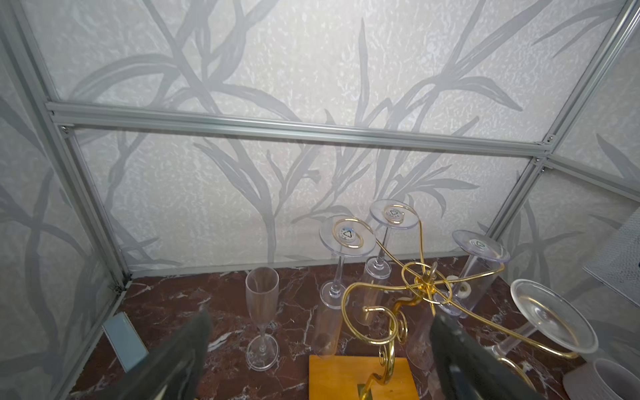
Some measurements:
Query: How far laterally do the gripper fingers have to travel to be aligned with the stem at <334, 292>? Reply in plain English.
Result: Measured left/right from the fingertips, the stem at <334, 292> sits 2.3 cm to the right.
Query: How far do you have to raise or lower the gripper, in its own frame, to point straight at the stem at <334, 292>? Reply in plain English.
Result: The up/down move of the end effector in its own frame that lines it up with the stem at <334, 292> is 17.7 cm down.
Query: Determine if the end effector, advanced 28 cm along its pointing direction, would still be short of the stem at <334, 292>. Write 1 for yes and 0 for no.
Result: 0
